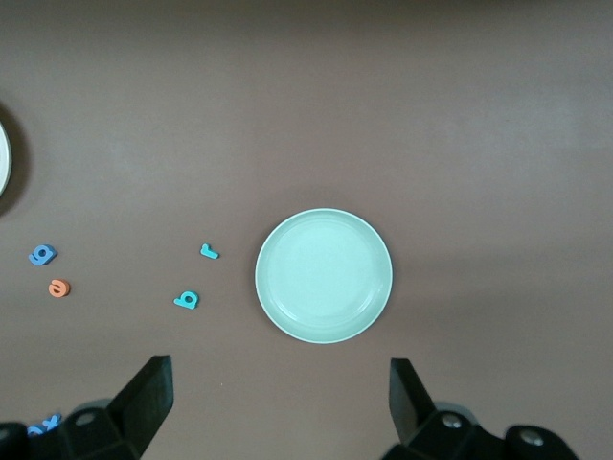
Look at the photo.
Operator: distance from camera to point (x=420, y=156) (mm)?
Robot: about 547 millimetres
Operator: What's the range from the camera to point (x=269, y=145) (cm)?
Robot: about 54.1 centimetres
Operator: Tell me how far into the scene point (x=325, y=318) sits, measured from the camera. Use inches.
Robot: about 22.1 inches
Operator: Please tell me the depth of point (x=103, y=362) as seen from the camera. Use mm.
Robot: about 566 millimetres
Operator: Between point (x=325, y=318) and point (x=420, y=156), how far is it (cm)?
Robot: about 28.0 centimetres
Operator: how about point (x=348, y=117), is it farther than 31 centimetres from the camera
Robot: yep
